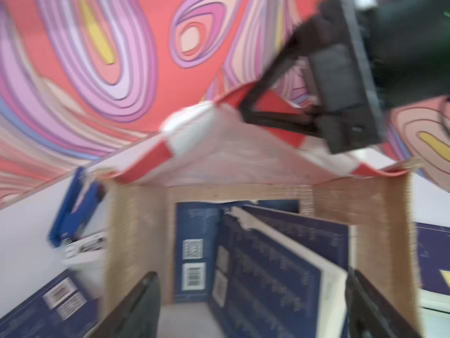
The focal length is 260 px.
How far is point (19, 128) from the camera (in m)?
0.480
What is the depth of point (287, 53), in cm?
16.6
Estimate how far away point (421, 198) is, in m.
0.517
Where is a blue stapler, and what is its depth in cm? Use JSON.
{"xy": [72, 218], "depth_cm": 44.3}
